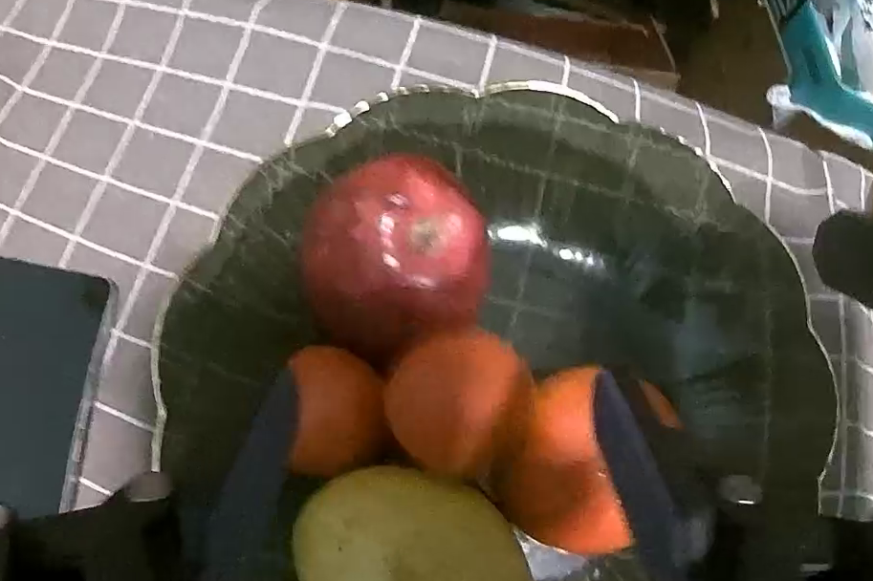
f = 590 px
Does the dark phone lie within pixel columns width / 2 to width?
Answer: no
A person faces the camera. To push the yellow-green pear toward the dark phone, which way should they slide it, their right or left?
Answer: right
